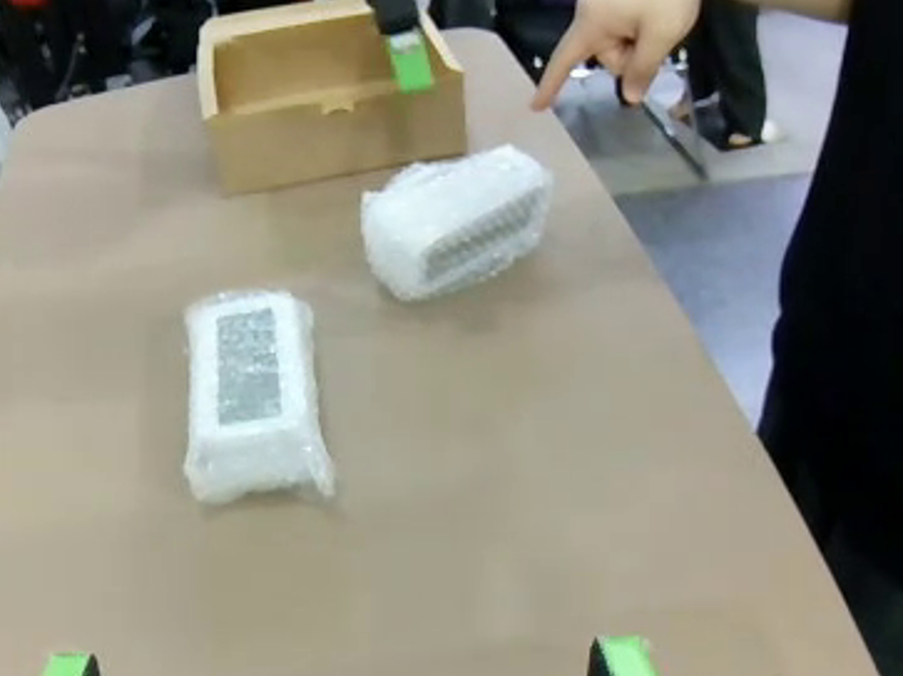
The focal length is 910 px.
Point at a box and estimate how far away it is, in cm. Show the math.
Location: (317, 118)
Edge pixels: (201, 109), (459, 67)
Size in the image = √((459 - 201)² + (109 - 67)²) = 261 px
Actual size ≈ 23.8 cm
Distance from the camera = focal length · actual size / size in the image = 910 · 23.8 / 261 = 83.0 cm
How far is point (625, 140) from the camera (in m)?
2.494
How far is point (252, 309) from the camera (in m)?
0.638
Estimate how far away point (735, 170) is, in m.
2.346
